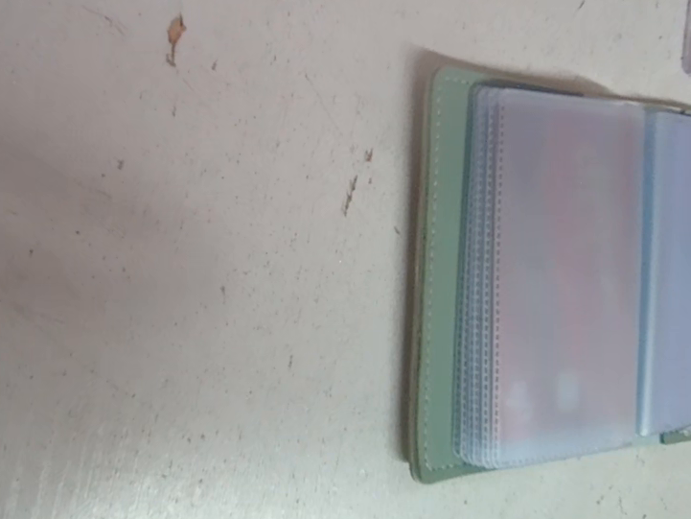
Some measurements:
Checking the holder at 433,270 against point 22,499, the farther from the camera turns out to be the holder at 433,270.
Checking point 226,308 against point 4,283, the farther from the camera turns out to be point 226,308.
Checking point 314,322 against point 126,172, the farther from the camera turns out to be point 314,322.
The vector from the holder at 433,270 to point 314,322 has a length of 0.035 m.
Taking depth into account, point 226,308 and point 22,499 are 0.058 m apart.
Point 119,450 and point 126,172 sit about 0.059 m from each other.
